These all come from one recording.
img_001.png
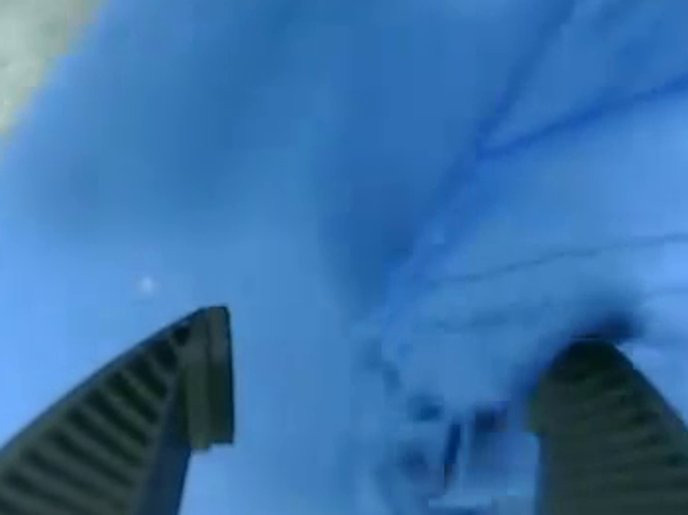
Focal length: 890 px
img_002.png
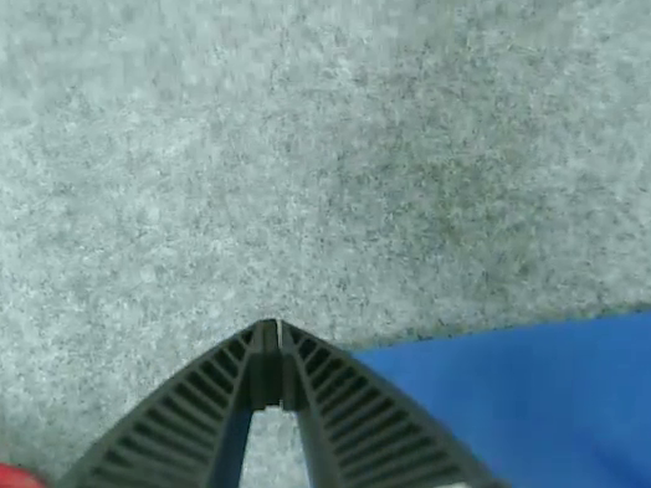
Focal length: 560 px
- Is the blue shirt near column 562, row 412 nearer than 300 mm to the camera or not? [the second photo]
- yes
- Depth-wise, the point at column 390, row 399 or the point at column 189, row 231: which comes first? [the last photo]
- The point at column 390, row 399 is nearer.
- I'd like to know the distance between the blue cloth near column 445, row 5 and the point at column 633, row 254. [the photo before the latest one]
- Approximately 45 mm.
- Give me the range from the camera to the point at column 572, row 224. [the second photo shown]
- Looks like 220 mm.
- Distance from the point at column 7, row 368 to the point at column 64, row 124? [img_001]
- 45 mm
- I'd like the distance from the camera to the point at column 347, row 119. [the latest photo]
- Roughly 233 mm from the viewpoint.
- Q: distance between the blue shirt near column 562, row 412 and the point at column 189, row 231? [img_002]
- Approximately 159 mm.
